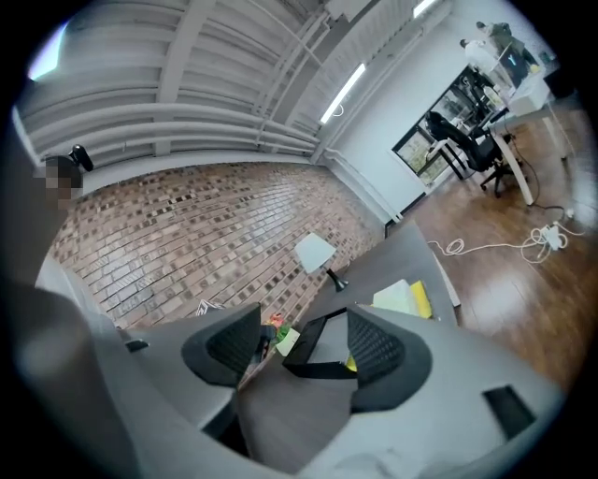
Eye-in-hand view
What depth would a depth sensor at the camera report for the box at (x=394, y=298) (centimeters)? Tell me briefly.
Answer: Roughly 26.5 centimeters from the viewpoint.
Say how far the spot at (x=209, y=225) is from the box at (x=394, y=298). I need it in centimeters. Tell me briefly.
Answer: It comes to 105.8 centimeters.
Depth reading at the spot at (x=405, y=262) (centimeters)? Tell me briefly.
Answer: It's 47.1 centimeters away.
So how far away from us is the spot at (x=395, y=239) in this picture (centimeters)? Tell me briefly.
Answer: Somewhere near 70.6 centimeters.
